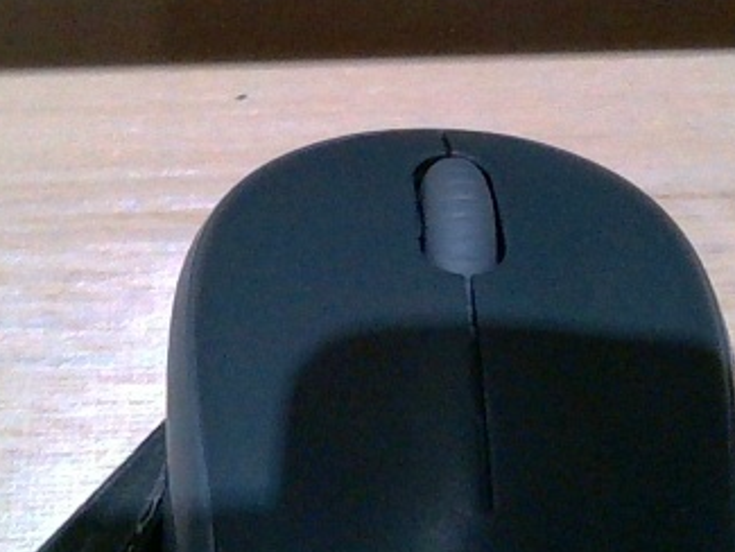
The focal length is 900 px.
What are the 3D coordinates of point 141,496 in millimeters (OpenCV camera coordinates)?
(-21, 20, 83)

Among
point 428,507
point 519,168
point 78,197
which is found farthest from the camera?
point 78,197

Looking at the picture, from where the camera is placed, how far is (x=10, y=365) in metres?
0.112

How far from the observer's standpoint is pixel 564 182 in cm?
9.7

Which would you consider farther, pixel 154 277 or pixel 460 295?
pixel 154 277

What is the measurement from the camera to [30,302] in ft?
0.377

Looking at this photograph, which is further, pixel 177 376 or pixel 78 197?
pixel 78 197

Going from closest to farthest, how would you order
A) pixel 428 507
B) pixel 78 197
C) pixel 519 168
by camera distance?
pixel 428 507
pixel 519 168
pixel 78 197

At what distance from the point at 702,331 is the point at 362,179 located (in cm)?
3.7

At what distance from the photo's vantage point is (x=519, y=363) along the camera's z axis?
0.269 feet

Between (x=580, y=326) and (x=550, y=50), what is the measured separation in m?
0.062

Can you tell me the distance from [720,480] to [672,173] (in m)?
0.058

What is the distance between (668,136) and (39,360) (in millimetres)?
91

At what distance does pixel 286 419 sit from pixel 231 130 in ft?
0.189

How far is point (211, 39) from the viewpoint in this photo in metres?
0.130

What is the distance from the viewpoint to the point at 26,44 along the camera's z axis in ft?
0.421

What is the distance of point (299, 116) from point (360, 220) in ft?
0.129

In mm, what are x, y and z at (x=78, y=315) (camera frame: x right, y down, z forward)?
(-37, 5, 115)

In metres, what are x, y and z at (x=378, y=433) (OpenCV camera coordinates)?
(0.001, 0.013, 0.078)

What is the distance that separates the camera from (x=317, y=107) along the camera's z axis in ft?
0.417

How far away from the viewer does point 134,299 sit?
0.116 meters

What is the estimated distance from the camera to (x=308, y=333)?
0.084 meters

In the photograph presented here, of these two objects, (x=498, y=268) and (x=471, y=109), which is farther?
(x=471, y=109)
